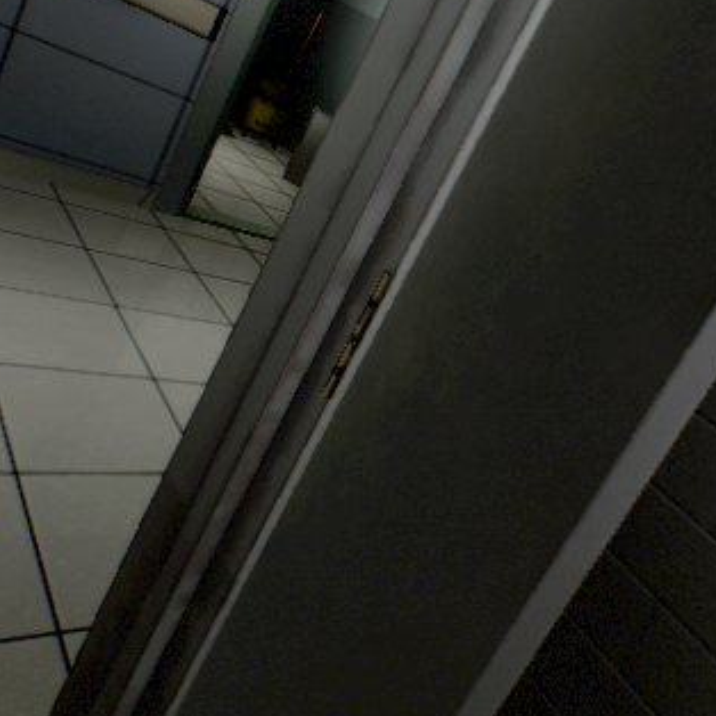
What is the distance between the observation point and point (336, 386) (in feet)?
2.84

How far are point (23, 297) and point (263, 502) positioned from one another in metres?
2.11

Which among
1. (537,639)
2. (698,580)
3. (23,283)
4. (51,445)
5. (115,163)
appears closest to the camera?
(537,639)

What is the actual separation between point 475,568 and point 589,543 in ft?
0.35

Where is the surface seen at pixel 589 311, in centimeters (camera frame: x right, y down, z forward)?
(19, -4, 58)

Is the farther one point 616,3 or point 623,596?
point 623,596

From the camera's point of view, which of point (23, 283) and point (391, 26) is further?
point (23, 283)

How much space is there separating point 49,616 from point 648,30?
1.61 m

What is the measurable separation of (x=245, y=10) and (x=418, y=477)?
364 cm

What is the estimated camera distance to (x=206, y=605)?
1023 millimetres

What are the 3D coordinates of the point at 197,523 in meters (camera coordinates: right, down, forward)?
(-0.20, 0.21, 1.01)

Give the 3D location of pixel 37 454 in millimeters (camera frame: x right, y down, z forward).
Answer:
(-810, 239, 2084)

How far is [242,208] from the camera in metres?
5.02

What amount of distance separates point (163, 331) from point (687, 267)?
266 cm

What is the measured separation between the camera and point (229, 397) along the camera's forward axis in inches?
41.5

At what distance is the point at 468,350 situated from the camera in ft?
2.30

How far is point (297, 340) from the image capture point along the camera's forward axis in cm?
89

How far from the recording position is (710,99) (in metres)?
0.51

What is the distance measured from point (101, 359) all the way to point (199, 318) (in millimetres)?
663

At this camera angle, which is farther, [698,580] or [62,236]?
[62,236]

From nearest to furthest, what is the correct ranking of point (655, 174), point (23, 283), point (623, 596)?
1. point (655, 174)
2. point (623, 596)
3. point (23, 283)

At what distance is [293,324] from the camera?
0.90 metres

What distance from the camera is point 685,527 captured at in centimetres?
133
